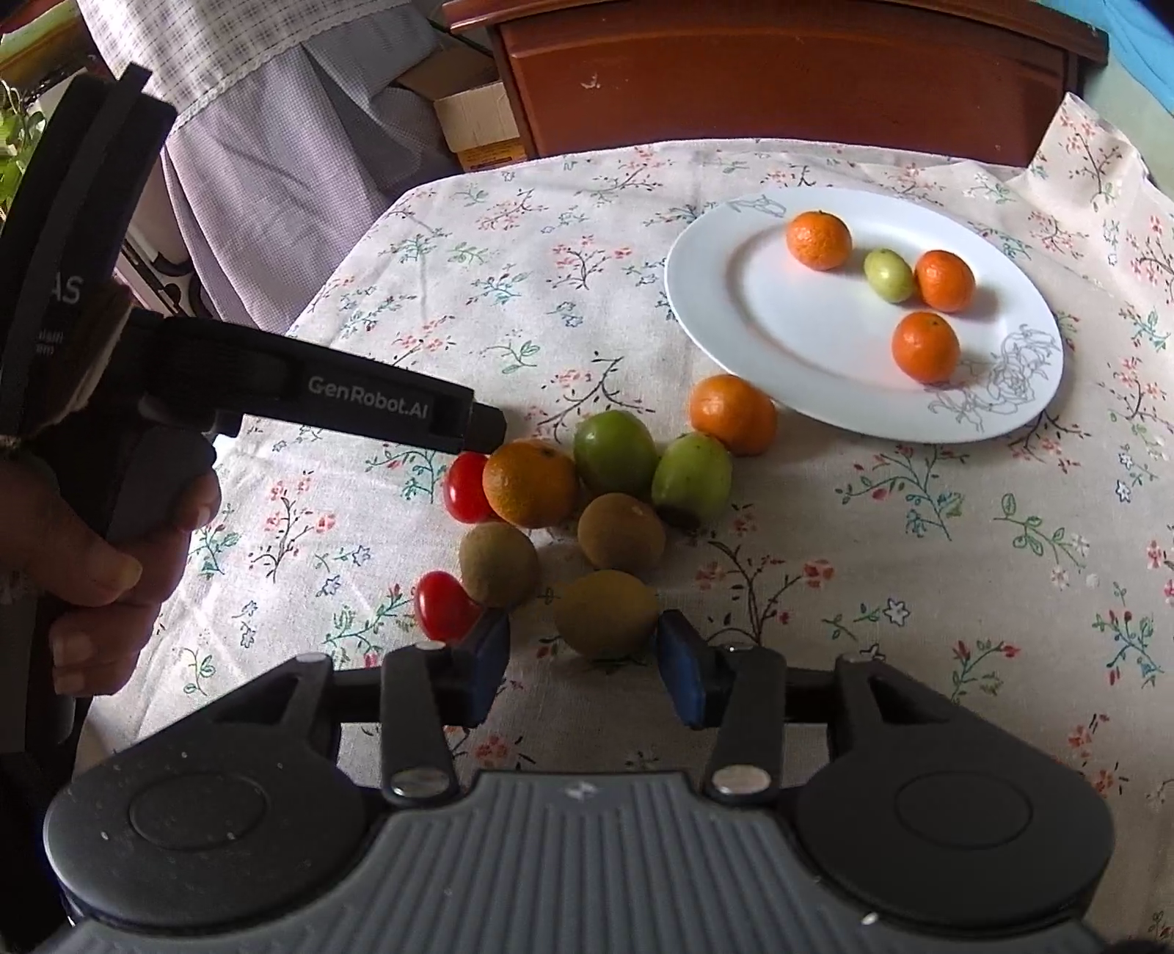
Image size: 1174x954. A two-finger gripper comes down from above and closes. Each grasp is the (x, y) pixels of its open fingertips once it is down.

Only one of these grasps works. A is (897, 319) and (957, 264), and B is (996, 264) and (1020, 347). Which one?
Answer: A

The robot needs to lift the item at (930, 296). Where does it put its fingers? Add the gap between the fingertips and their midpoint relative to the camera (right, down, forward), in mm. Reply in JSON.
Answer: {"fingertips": [[841, 281], [992, 289]], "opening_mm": 85, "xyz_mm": [166, -102, 214]}

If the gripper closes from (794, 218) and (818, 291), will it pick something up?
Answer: Yes

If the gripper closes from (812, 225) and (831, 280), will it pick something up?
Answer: Yes

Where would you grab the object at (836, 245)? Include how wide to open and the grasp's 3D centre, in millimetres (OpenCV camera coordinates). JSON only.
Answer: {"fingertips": [[782, 270], [853, 234]], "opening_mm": 56, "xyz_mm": [124, -124, 241]}

